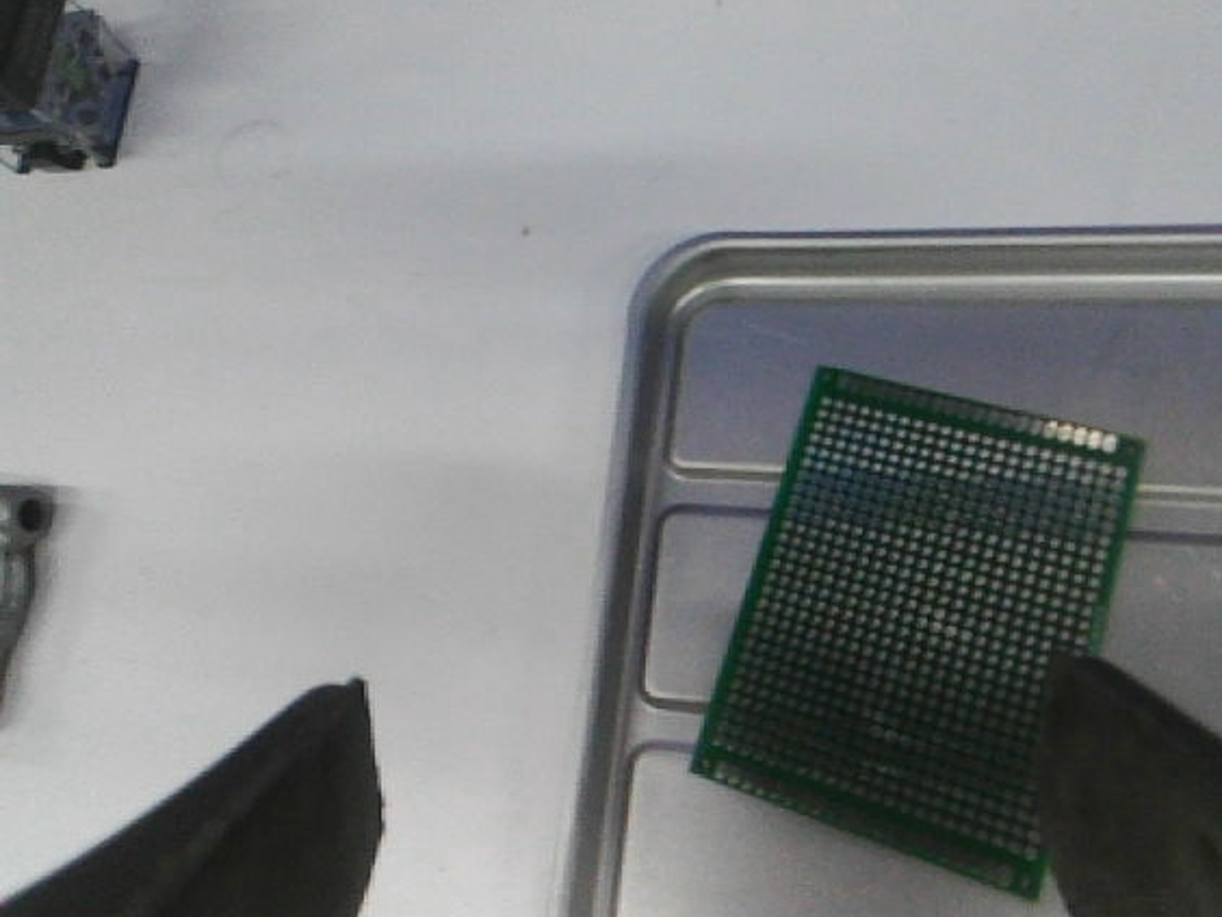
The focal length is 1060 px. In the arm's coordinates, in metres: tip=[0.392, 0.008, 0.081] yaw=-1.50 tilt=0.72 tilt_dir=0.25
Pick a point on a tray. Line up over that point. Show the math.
Tray: at (627, 614)
Spot straight below the gripper: (783, 788)
Gap right in the image ≈ -0.029 m
Gap up in the image ≈ 0.032 m
Image right, in the arm's axes = (cos(yaw), sin(yaw)) = (cos(-1.50), sin(-1.50)) = (0.071, -0.997)
Image up, in the arm's axes = (-sin(yaw), cos(yaw)) = (0.997, 0.071)
Move = gap right * image right + gap up * image up = -0.029 * (0.071, -0.997) + 0.032 * (0.997, 0.071) = (0.030, 0.031) m
Target = tip + move = (0.392, 0.008) + (0.030, 0.031) = (0.422, 0.039) m
Distance to move = sqrt(0.030^2 + 0.031^2) = 0.043 m
Lined up to begin with (within 0.02 m)? 0.043 >= 0.02, so no
